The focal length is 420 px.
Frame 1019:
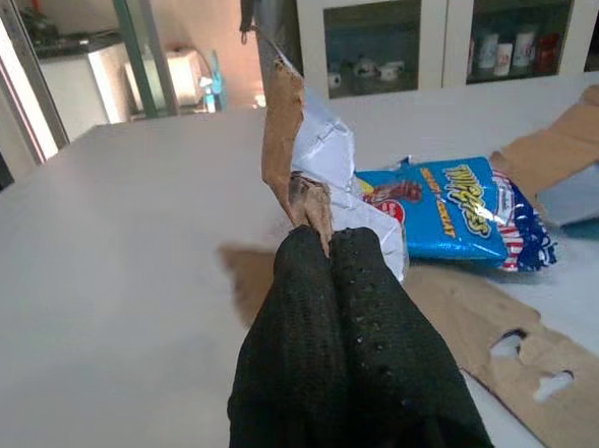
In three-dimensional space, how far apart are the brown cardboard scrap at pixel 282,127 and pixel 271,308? Somewhere around 2.6 inches.
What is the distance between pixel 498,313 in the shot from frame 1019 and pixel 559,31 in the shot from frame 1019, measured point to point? Estimated: 42.8 inches.
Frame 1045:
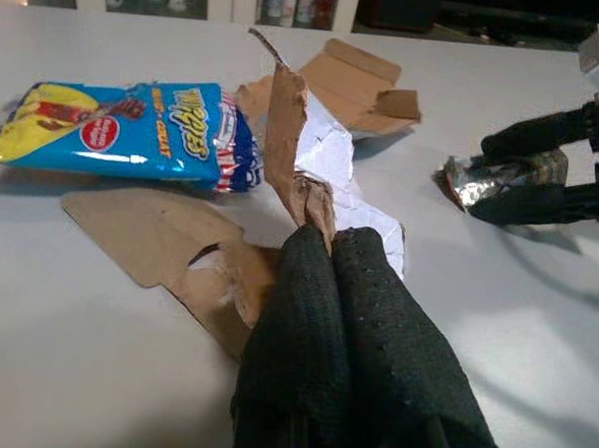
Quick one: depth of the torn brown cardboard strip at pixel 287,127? That's 4.7 inches.
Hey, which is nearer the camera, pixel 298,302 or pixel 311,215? Closer: pixel 298,302
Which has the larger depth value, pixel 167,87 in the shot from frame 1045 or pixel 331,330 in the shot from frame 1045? That would be pixel 167,87 in the shot from frame 1045.
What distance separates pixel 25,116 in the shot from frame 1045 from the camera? Around 8.5 inches.
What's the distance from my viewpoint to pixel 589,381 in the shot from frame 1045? About 7.3 inches.
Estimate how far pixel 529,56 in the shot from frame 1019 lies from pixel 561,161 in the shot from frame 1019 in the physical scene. Close to 35.7 inches.
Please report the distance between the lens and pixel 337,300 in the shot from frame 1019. Estimated at 2.8 inches.
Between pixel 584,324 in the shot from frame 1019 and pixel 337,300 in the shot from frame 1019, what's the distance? Straight line: 7.4 inches.
